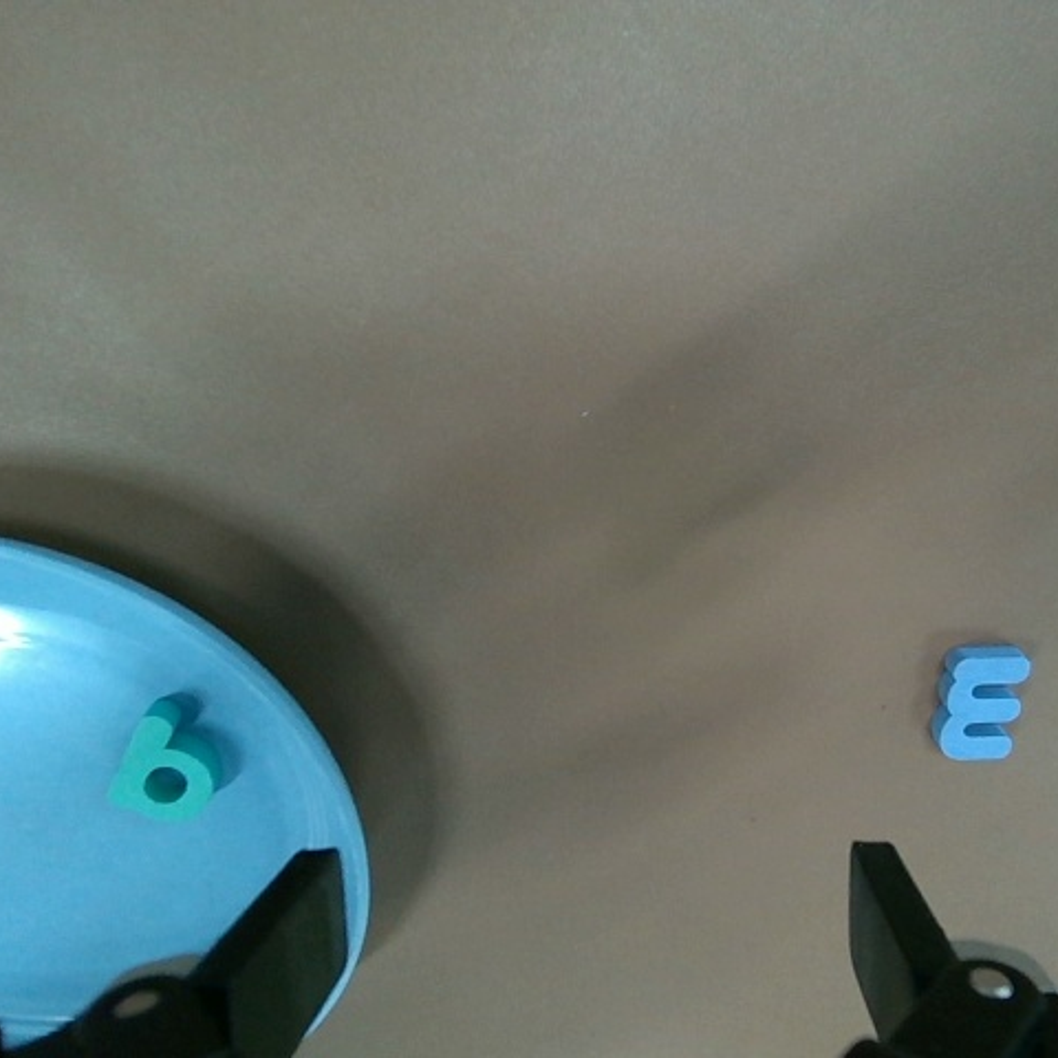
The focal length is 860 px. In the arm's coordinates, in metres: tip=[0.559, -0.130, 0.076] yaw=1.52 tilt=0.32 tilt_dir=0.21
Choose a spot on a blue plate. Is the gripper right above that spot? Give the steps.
Blue plate: at (71, 887)
Where the gripper would land: (592, 645)
Offset right in the picture ~ -0.157 m
Offset up in the picture ~ -0.068 m
Picture right, in the arm's axes = (cos(yaw), sin(yaw)) = (cos(1.52), sin(1.52)) = (0.051, 0.999)
Picture up, in the arm's axes = (-sin(yaw), cos(yaw)) = (-0.999, 0.051)
Move = offset right * picture right + offset up * picture up = -0.157 * (0.051, 0.999) + (-0.068) * (-0.999, 0.051) = (0.060, -0.160) m
New position = tip + move = (0.559, -0.130) + (0.060, -0.160) = (0.619, -0.290) m
Length of the move = sqrt(0.060**2 + (-0.160)**2) = 0.171 m
Lined up (within 0.02 m)? 0.171 >= 0.02, so no
